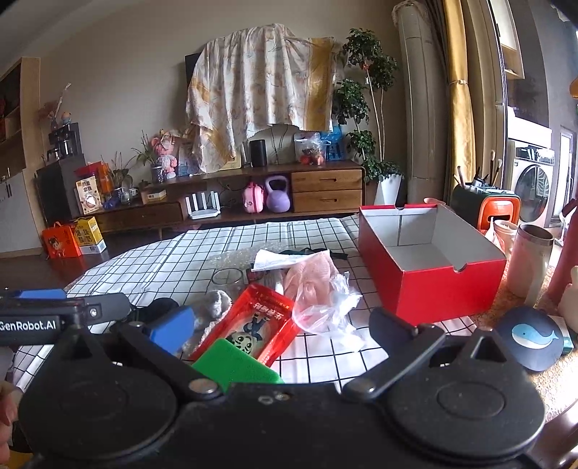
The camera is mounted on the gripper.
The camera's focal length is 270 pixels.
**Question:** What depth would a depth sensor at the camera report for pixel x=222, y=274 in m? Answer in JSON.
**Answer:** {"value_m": 0.60}

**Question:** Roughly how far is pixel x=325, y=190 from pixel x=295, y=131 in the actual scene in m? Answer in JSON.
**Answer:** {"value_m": 0.59}

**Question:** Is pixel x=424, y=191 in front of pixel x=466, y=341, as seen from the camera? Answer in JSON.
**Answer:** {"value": false}

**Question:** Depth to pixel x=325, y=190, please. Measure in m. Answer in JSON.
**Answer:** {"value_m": 1.87}

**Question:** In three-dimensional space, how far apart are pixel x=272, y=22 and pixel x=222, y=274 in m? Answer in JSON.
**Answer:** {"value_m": 2.09}

